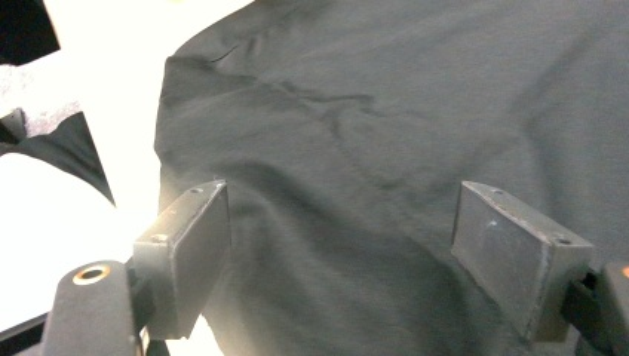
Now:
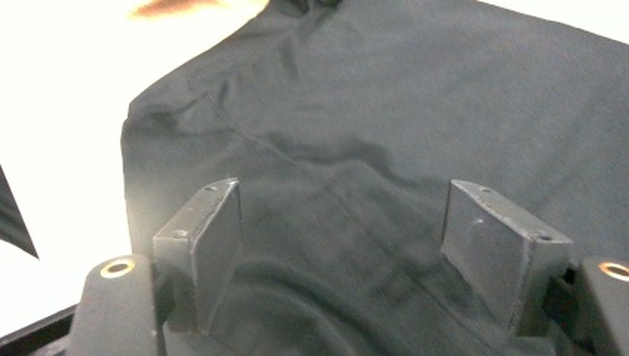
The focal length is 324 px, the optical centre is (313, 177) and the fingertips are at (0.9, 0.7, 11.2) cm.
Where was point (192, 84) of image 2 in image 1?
[225, 39]
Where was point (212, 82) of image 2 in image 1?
[243, 37]
